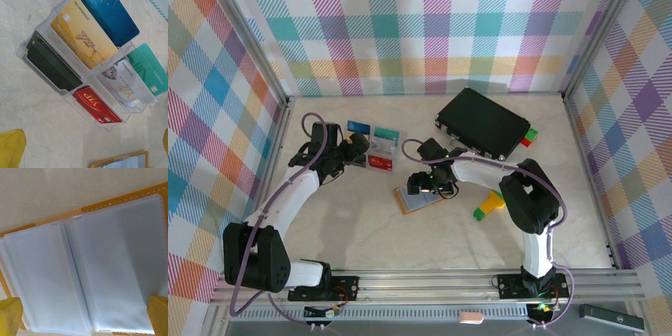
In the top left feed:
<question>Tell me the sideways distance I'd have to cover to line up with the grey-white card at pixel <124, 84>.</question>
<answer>0.049 m to the right</answer>
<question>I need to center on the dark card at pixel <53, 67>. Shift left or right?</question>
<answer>Left</answer>
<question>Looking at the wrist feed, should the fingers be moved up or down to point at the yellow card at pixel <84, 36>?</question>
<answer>Up</answer>
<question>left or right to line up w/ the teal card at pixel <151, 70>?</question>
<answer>Right</answer>
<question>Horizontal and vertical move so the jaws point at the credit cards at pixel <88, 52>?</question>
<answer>0.007 m to the left and 0.027 m up</answer>
